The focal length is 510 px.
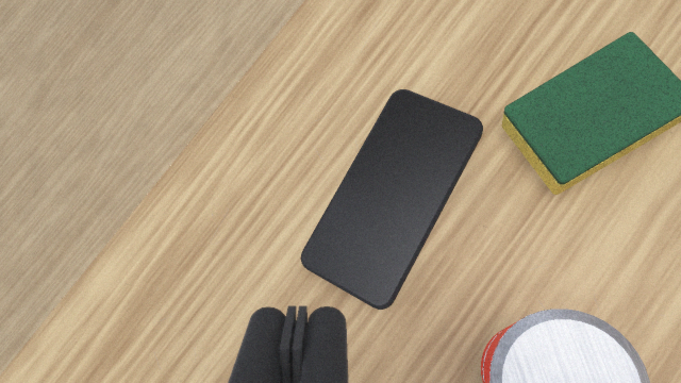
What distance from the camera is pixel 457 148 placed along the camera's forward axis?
0.342 m

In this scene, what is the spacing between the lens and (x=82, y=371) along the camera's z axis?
36.7 centimetres

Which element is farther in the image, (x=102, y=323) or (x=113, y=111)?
(x=113, y=111)

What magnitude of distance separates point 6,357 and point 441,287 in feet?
4.106

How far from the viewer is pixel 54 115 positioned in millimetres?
1375

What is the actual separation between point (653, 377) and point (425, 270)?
13.9 centimetres

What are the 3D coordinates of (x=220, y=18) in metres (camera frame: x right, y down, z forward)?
(-0.313, -0.452, 1.340)

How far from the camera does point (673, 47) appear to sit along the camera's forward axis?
1.106 ft

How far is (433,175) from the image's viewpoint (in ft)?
1.118

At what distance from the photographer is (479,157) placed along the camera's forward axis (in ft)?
1.134

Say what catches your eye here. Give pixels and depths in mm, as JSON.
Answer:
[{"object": "sponge", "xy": [595, 112], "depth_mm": 308}, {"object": "can", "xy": [561, 351], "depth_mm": 181}, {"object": "phone", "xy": [392, 197], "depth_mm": 343}]

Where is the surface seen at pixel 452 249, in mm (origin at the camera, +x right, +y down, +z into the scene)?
(73, 38, 332)

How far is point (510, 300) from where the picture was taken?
0.315m

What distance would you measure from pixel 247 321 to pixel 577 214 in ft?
0.742

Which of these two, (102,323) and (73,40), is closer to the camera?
(102,323)

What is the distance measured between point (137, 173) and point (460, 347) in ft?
3.651

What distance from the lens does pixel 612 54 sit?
31.6 cm

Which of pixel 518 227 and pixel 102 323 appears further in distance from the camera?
pixel 102 323
